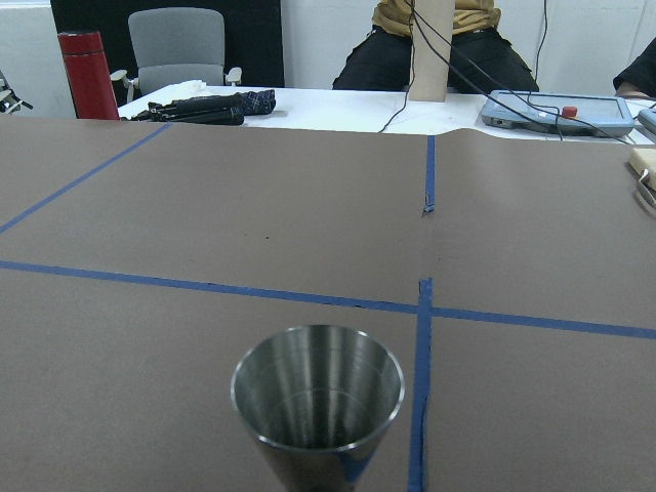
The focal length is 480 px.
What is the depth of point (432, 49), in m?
1.16
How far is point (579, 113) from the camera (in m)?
1.02
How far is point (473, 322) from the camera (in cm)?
33.1
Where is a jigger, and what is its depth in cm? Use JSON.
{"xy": [318, 392], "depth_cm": 16.1}
